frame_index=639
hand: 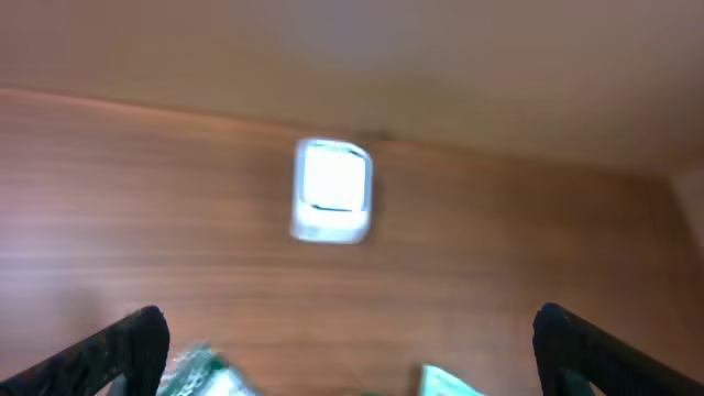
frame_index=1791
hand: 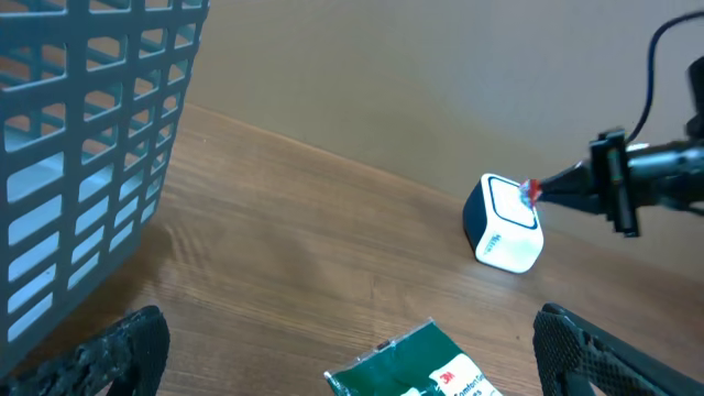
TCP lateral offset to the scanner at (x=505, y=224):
20.1 centimeters to the right
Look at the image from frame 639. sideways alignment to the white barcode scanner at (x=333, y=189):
2.6 centimeters to the left
